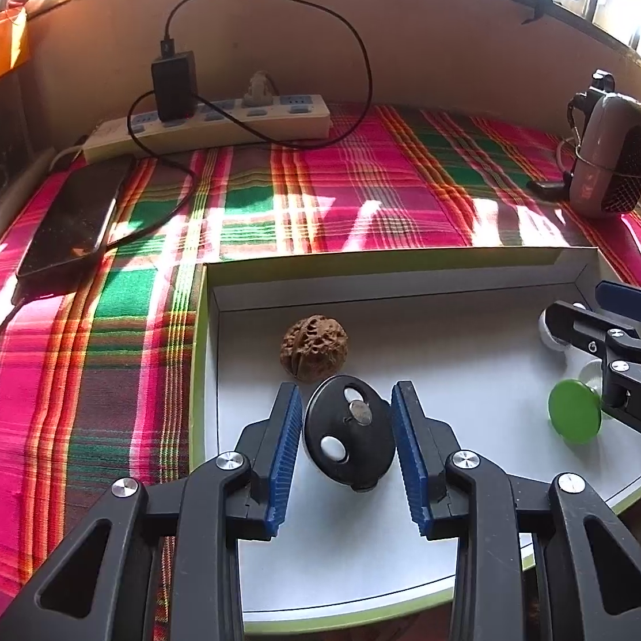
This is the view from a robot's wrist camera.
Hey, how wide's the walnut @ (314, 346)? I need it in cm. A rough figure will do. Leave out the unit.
3
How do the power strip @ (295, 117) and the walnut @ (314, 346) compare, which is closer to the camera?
walnut
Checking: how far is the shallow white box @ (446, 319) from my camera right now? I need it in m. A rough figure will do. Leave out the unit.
0.19
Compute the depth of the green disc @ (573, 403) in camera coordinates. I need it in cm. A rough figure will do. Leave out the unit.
14
